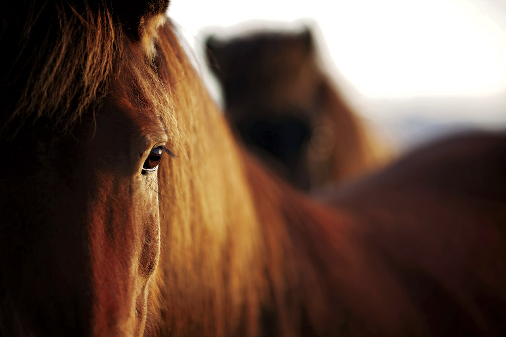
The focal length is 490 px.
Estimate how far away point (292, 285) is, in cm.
51.9
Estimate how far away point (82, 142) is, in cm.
36.4
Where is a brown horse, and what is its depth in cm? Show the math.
Pixel: (291, 108)
Edges: (212, 35), (353, 176)
Size in the image = sqrt((353 - 212)^2 + (176 - 35)^2) = 199 px
Physical size ≈ 50.0 cm
Distance from the camera = focal length * physical size / size in the image = 490 * 50.0 / 199 = 123.1 cm
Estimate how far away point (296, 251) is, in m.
0.536
